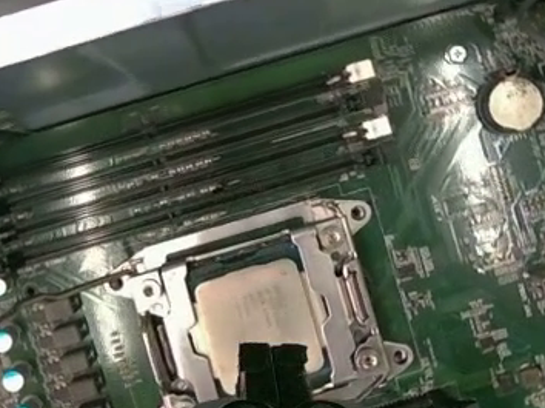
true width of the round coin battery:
2.4 centimeters
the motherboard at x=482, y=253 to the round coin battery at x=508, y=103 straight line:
5.6 centimeters
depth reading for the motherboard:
22.7 centimeters
